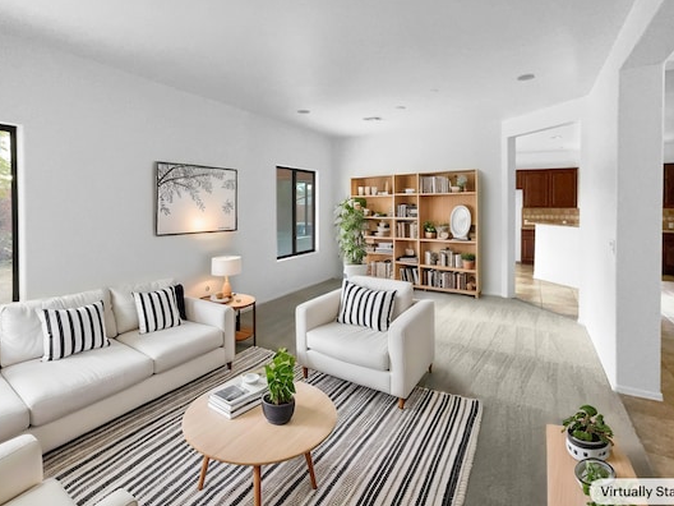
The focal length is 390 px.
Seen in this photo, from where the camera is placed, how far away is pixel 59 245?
326 cm

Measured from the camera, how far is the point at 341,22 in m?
2.92

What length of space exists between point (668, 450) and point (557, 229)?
5816mm

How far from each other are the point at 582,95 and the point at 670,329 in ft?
9.68

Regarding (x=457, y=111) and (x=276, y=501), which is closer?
(x=276, y=501)

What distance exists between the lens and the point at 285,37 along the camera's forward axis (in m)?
3.16

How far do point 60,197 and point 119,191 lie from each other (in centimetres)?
54

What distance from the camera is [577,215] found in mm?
9098

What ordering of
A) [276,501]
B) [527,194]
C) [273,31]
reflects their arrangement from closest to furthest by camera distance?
1. [276,501]
2. [273,31]
3. [527,194]

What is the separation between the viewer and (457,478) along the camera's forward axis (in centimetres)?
207

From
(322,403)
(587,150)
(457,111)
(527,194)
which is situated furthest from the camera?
(527,194)

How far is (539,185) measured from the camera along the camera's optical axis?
32.2 ft

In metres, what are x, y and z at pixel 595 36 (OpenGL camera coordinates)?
(2.04, 1.70, -3.21)

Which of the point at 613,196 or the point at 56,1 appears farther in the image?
the point at 613,196

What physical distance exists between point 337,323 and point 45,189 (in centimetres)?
268

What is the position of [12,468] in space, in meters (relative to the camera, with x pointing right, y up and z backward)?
(-1.24, -0.82, -1.42)

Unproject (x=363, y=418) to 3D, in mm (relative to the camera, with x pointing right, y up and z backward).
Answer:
(181, -1157, -2666)

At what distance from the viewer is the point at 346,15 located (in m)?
2.83

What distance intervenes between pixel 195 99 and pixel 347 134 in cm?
319

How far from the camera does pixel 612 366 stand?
3.20 m

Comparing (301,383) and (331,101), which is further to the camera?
(331,101)

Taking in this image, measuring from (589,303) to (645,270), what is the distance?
158cm

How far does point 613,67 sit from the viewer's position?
131 inches
